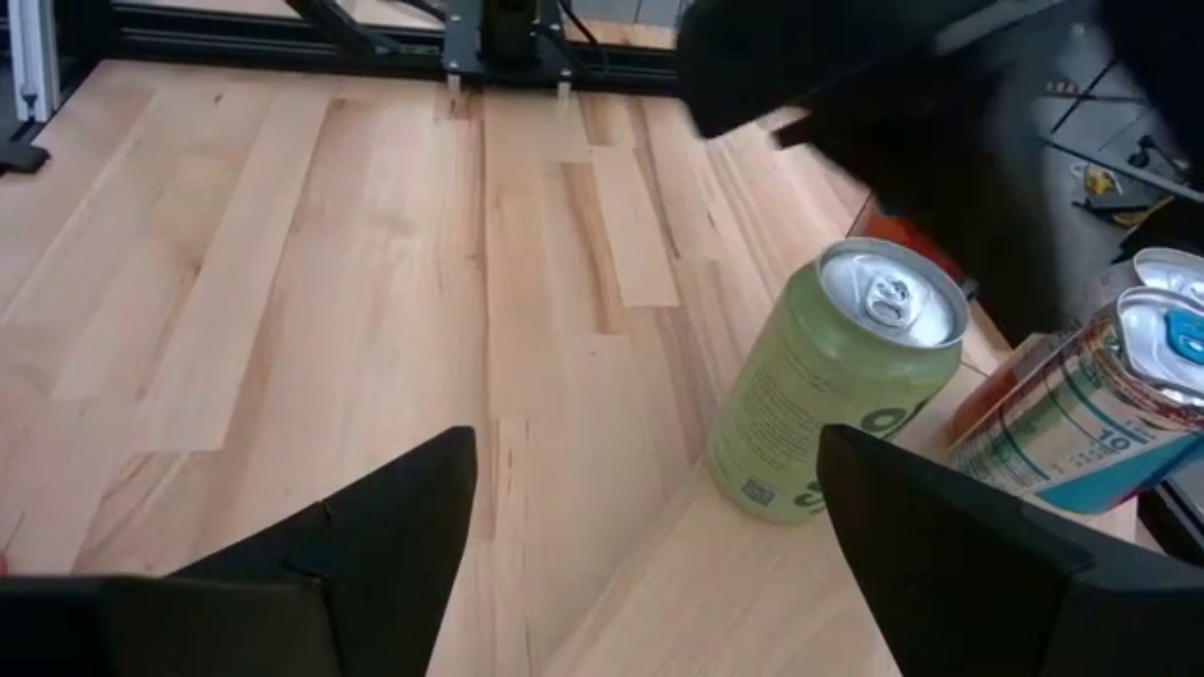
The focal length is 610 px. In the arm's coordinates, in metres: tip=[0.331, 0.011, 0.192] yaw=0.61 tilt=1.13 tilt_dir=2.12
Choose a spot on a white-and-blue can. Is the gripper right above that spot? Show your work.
White-and-blue can: pixel (1110, 403)
Going straight down, the gripper lands: below the image
Gap right in the image ≈ 0.164 m
Gap up in the image ≈ 0.061 m
Image right, in the arm's axes = (cos(yaw), sin(yaw)) = (cos(0.61), sin(0.61)) = (0.820, 0.573)
Image up, in the arm's axes = (-sin(yaw), cos(yaw)) = (-0.573, 0.820)
Move = gap right × image right + gap up × image up = 0.164 × (0.820, 0.573) + 0.061 × (-0.573, 0.820) = (0.100, 0.144) m
Goal = tip + move = (0.331, 0.011) + (0.100, 0.144) = (0.431, 0.155) m
Distance to move = √(0.100² + 0.144²) = 0.175 m
Lined up (within 0.02 m)? 0.175 ≥ 0.02, so no
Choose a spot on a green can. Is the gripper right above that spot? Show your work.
Green can: pixel (838, 384)
Going straight down, the gripper lands: below the image
Gap right in the image ≈ 0.077 m
Gap up in the image ≈ 0.070 m
Image right, in the arm's axes = (cos(yaw), sin(yaw)) = (cos(0.61), sin(0.61)) = (0.820, 0.573)
Image up, in the arm's axes = (-sin(yaw), cos(yaw)) = (-0.573, 0.820)
Move = gap right × image right + gap up × image up = 0.077 × (0.820, 0.573) + 0.070 × (-0.573, 0.820) = (0.023, 0.102) m
Goal = tip + move = (0.331, 0.011) + (0.023, 0.102) = (0.354, 0.113) m
Distance to move = √(0.023² + 0.102²) = 0.105 m
Lined up (within 0.02 m)? 0.105 ≥ 0.02, so no
